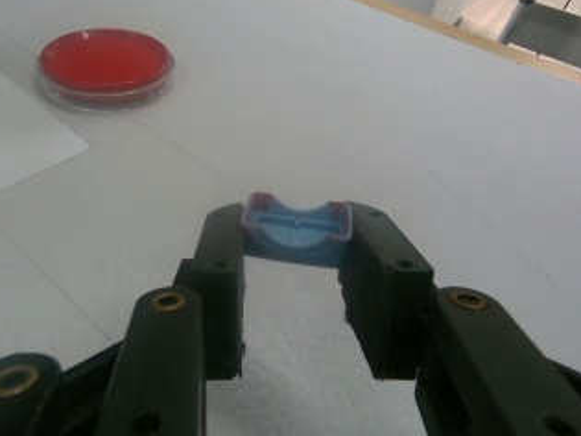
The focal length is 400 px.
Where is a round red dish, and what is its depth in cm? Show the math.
Position in the image: (104, 65)
Edge pixels: (39, 68), (172, 68)
Span in pixels = 172 - 39 = 133 px
Actual span: about 7.5 cm
Distance from the camera = focal length * actual span / span in pixels = 400 * 7.5 / 133 = 22.6 cm
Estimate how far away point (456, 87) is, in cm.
30.2
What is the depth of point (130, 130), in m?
0.221
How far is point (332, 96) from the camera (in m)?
0.270
